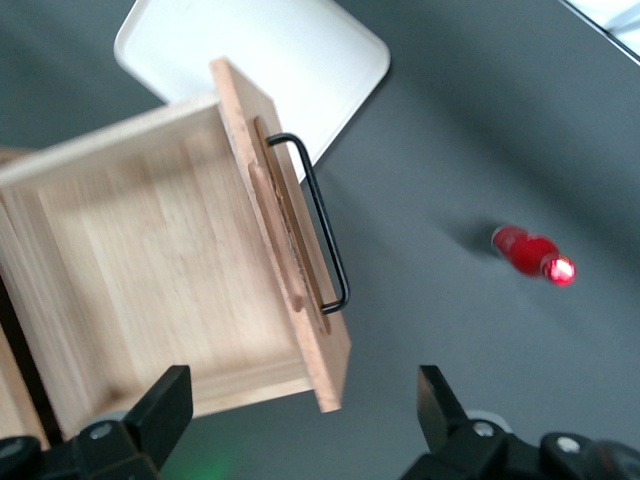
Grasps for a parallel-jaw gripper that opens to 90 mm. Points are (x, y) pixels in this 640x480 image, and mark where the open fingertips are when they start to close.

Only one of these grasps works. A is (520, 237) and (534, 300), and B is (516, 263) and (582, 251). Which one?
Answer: B

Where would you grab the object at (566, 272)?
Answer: [[532, 281], [572, 256]]

